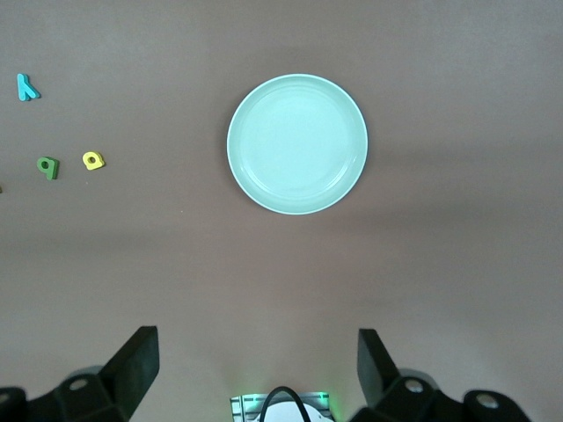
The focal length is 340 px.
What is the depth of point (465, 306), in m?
0.608
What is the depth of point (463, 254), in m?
0.571
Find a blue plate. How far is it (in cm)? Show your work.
Location: (297, 136)
Edges: (227, 144), (367, 144)
Size in pixels = 367 - 227 = 140 px
Actual size ≈ 19.8 cm
Depth = focal length × actual size / size in pixels = 340 × 19.8 / 140 = 48.1 cm
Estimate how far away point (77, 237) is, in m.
0.549
